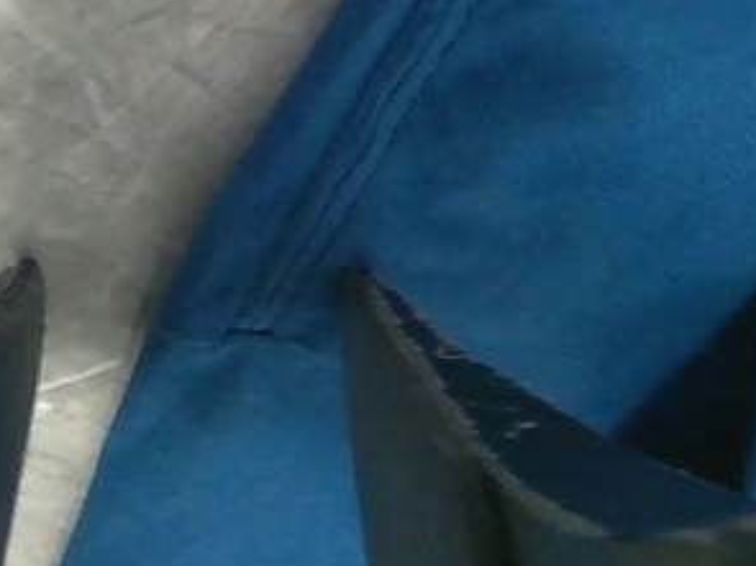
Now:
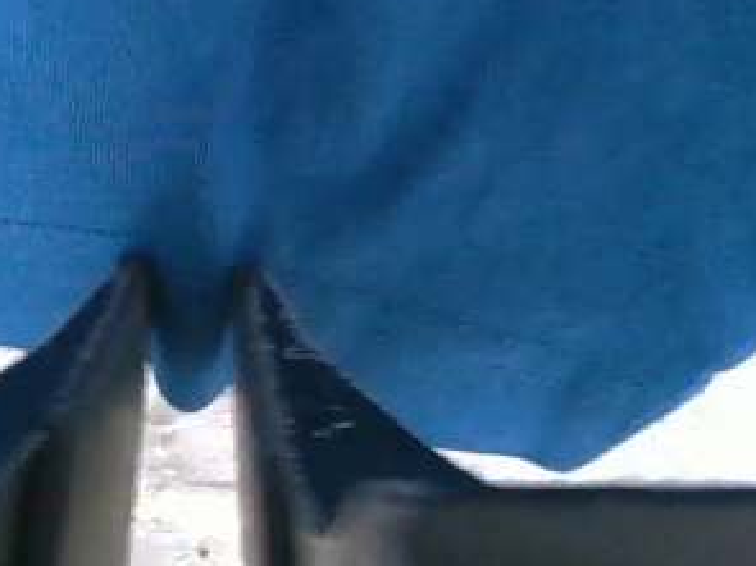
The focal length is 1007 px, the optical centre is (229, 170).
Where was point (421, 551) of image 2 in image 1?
on the gripper
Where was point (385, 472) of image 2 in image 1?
on the gripper
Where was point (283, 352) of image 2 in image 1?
on the gripper
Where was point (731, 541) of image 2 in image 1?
on the gripper
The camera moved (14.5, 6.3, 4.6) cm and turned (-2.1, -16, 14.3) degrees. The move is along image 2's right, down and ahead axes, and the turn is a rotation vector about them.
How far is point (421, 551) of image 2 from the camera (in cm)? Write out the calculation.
Same point in image 1: it moves with the camera, so can't triangulate
Depth ≈ 3.2 cm
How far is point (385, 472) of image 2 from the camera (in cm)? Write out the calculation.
Same point in image 1: it moves with the camera, so can't triangulate
Depth ≈ 7.8 cm
